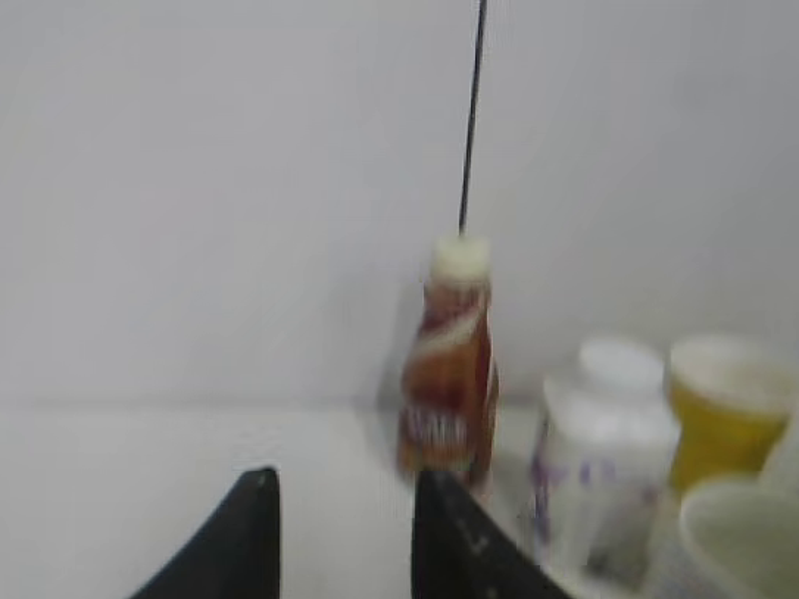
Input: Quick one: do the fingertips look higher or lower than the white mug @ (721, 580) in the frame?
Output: higher
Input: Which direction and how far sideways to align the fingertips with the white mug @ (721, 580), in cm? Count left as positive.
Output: -14.3
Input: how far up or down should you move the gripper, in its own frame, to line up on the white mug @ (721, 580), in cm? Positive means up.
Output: -11.1
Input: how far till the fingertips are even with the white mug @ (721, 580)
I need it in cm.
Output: 11.9
